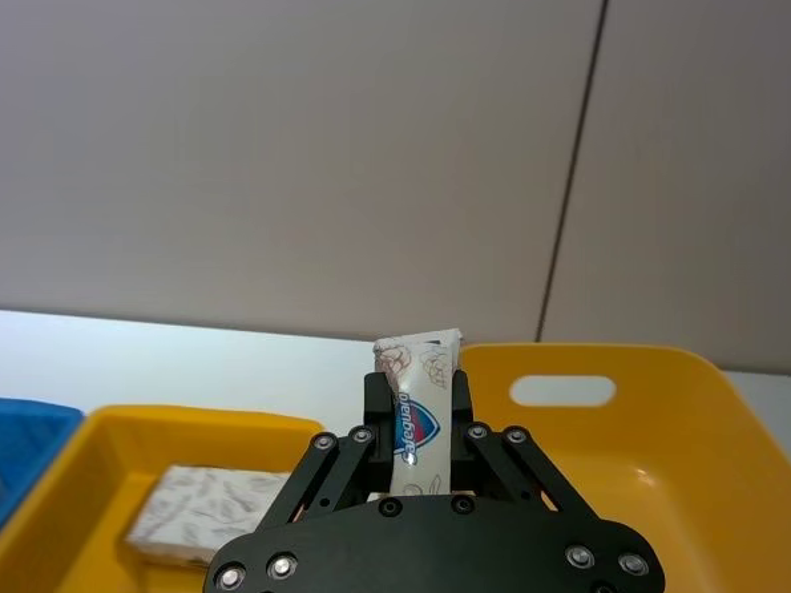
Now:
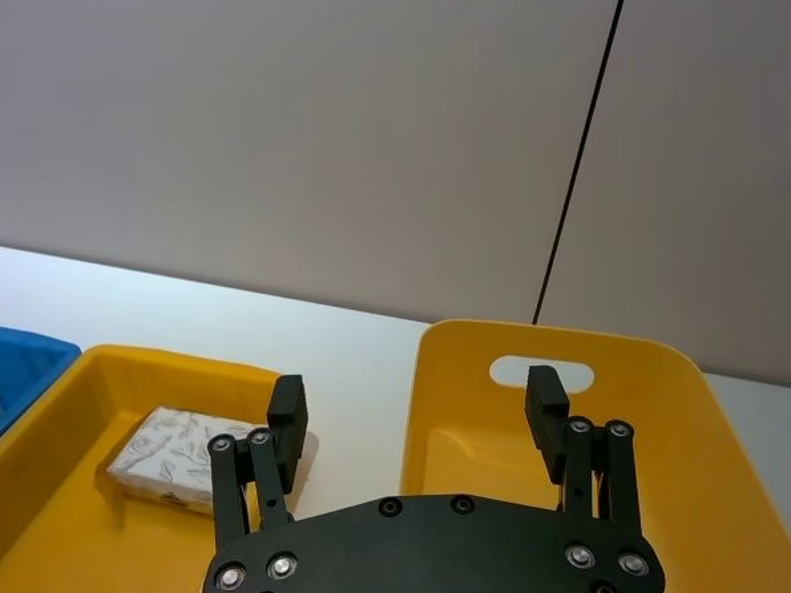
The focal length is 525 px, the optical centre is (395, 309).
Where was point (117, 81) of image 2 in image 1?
[98, 133]
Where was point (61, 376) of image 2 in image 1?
[68, 445]
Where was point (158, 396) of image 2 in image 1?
[170, 455]
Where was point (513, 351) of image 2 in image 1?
[533, 371]
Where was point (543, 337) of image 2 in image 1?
[561, 353]
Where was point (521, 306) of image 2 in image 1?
[524, 322]
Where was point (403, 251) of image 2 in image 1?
[403, 278]
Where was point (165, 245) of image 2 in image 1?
[157, 293]
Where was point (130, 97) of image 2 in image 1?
[113, 148]
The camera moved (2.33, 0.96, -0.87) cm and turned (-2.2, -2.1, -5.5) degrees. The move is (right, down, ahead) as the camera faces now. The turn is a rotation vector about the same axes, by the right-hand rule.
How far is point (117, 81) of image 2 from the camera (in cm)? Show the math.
In image 1: (98, 133)
Lens distortion: small
Corrected for the turn = (98, 133) rotated by (2.2, 2.1, 5.5) degrees = (138, 87)
Shift in x = 138 - 117 = 21 px
Pixels from centre = 138 - 395 = -257 px
Depth = (focal length · move right - pixels from centre · move ahead) / shift = (525 · 2.33 - (-257) · (-0.87)) / 21 = (1223.25 - 223.59) / 21 = 999.66 / 21 = 47.6 cm
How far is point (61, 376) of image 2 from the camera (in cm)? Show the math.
In image 1: (68, 445)
Lens distortion: small
Corrected for the turn = (68, 445) rotated by (2.2, 2.1, 5.5) degrees = (86, 391)
Shift in x = 86 - 61 = 25 px
Pixels from centre = 86 - 395 = -309 px
Depth = (focal length · move right - pixels from centre · move ahead) / shift = (525 · 2.33 - (-309) · (-0.87)) / 25 = (1223.25 - 268.83) / 25 = 954.42 / 25 = 38.2 cm
